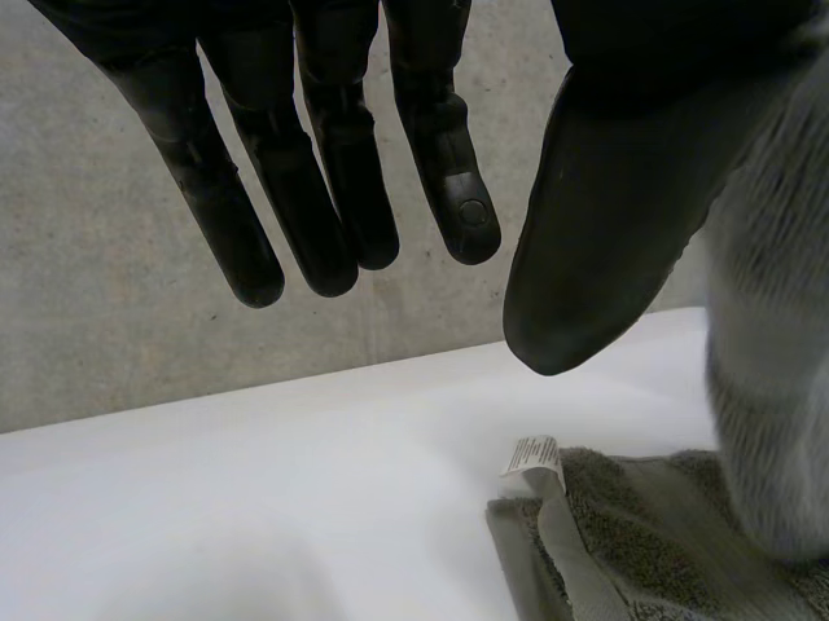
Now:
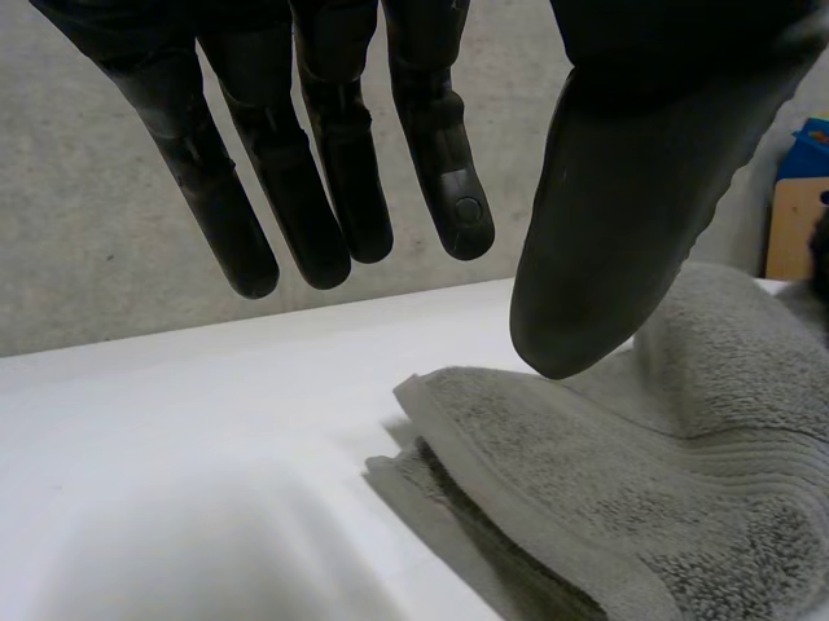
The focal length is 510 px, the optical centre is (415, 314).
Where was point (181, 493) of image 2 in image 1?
[313, 560]
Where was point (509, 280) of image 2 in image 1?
hidden
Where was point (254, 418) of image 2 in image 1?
[364, 482]
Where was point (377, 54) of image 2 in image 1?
hidden
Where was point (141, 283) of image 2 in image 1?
[240, 341]
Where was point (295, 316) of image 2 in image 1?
[380, 369]
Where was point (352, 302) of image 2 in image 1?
[433, 353]
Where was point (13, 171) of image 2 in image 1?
[137, 244]
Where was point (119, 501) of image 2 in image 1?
[258, 566]
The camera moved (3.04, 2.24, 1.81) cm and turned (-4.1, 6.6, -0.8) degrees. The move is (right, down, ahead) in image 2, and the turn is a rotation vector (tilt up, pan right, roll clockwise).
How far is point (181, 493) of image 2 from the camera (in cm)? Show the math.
Same point in image 1: (313, 560)
Lens distortion: small
Corrected for the turn = (313, 560) rotated by (4.1, -6.6, 0.8) degrees = (251, 521)
Disparity in x = 251 - 181 = 70 px
Pixels from centre = 251 - 415 = -164 px
Depth = (focal length × move right - pixels from centre × move ahead) / disparity = (510 × 3.04 - (-164) × 1.81) / 70 = (1550.4 - (-296.84)) / 70 = 1847.24 / 70 = 26.4 cm
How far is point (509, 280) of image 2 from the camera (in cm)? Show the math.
Same point in image 1: hidden, so can't triangulate
Estimated depth ≈ 88.8 cm
